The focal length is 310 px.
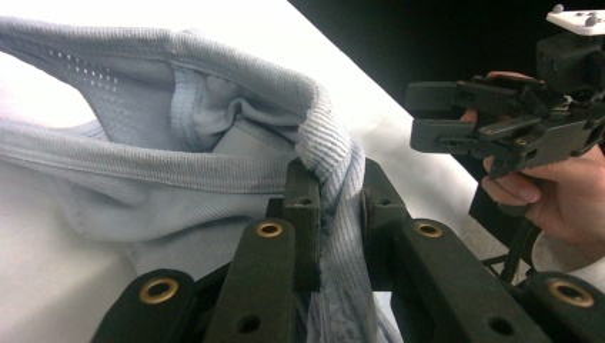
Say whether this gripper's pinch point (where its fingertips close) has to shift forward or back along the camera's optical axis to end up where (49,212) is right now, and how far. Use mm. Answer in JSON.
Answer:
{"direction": "forward", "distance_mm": 48}

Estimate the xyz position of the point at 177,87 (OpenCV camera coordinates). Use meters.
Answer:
(-0.053, -0.036, 0.132)

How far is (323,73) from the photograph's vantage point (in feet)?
1.196

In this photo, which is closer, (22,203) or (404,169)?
(22,203)

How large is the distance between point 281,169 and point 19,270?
0.134 meters

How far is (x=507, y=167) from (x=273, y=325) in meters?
0.212

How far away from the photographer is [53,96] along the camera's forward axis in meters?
0.197

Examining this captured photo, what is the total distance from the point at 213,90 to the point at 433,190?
279 mm

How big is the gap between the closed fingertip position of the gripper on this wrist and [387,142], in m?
0.252

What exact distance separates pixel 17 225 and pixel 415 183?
0.316 m

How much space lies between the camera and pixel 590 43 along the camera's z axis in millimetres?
195

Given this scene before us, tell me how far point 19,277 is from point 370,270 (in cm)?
16.2

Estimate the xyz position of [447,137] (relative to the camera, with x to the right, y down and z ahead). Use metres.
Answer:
(0.099, -0.023, 0.211)

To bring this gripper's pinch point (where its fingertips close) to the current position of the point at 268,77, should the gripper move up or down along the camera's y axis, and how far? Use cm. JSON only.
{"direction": "up", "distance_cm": 3.9}

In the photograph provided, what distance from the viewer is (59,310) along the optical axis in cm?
14.2

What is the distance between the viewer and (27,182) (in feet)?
0.539

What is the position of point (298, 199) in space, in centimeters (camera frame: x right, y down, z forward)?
(-0.1, 0.7, 8.2)

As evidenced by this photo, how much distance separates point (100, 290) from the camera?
0.504ft

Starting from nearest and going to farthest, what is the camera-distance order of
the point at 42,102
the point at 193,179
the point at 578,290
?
the point at 578,290, the point at 193,179, the point at 42,102

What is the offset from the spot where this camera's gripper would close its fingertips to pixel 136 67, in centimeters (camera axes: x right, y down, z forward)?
(-7.8, -5.1, 1.4)

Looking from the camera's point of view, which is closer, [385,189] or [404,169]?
[385,189]

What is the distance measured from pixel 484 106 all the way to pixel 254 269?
0.887 feet

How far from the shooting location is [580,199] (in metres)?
0.232

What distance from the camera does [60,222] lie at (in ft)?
0.530

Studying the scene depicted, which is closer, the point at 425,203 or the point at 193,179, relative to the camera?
the point at 193,179

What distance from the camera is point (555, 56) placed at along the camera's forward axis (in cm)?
19.8

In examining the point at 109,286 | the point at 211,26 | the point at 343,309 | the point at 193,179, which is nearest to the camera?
the point at 343,309
